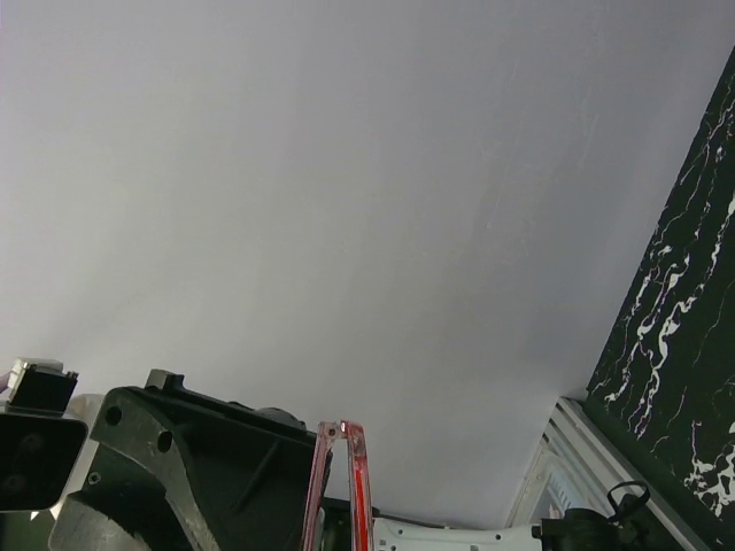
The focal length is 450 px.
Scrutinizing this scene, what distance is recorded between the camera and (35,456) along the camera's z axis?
3.2 centimetres

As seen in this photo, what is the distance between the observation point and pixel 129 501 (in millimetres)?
30

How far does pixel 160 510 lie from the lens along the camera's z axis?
3.0 cm

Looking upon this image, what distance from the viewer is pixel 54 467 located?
3.1 centimetres
